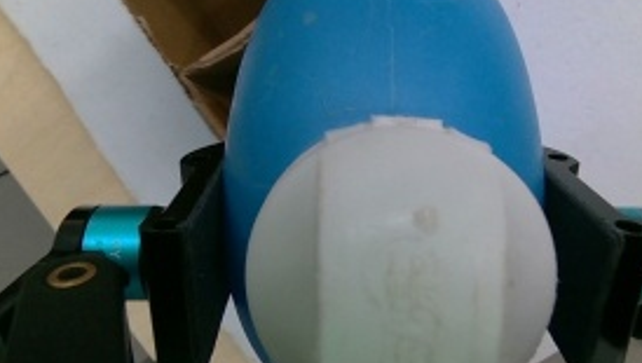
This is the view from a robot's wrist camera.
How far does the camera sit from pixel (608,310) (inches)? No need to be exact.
It's roughly 3 in from the lens.

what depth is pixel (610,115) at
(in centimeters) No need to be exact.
35 cm from the camera.

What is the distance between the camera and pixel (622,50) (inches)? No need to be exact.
Somewhere near 13 in.

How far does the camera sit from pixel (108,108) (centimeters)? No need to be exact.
Maybe 38 cm.

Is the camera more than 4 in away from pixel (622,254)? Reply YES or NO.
NO

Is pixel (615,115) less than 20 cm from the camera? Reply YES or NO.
NO

